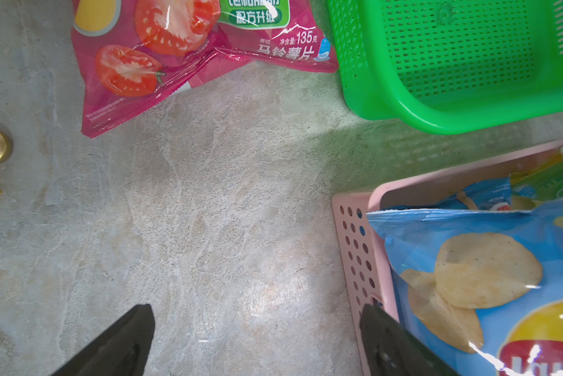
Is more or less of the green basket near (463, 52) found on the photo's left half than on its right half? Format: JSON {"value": "less"}
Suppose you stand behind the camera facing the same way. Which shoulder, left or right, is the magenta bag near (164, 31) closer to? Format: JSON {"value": "left"}
